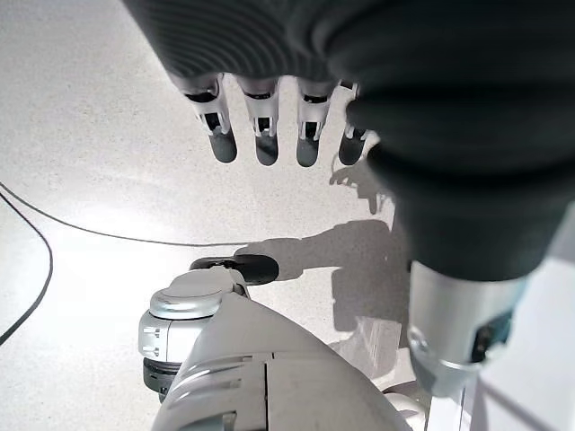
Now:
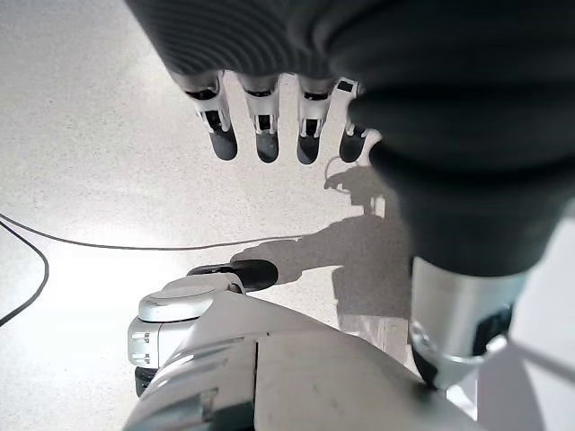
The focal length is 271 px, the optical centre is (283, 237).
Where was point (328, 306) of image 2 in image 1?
[325, 305]
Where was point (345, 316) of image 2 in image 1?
[341, 316]
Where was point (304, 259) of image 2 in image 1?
[305, 257]
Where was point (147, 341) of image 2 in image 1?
[157, 336]
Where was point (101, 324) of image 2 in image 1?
[107, 306]
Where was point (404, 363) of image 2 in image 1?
[393, 367]
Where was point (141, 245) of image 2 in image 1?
[149, 233]
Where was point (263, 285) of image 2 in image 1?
[264, 280]
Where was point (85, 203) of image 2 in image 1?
[98, 188]
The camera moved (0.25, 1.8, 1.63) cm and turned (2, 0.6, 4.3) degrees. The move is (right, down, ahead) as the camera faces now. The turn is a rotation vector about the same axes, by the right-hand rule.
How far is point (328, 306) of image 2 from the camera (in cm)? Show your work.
In image 1: (325, 305)
Lens distortion: small
Corrected for the turn = (325, 305) rotated by (-2, -0.6, -4.3) degrees = (328, 312)
Disparity in y = 312 - 306 = 6 px, too small to triangulate
Depth by eye: about 69.5 cm
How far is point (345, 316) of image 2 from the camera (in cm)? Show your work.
In image 1: (341, 316)
Lens distortion: small
Corrected for the turn = (341, 316) rotated by (-2, -0.6, -4.3) degrees = (345, 322)
Disparity in y = 322 - 316 = 6 px, too small to triangulate
Depth by eye: about 70.2 cm
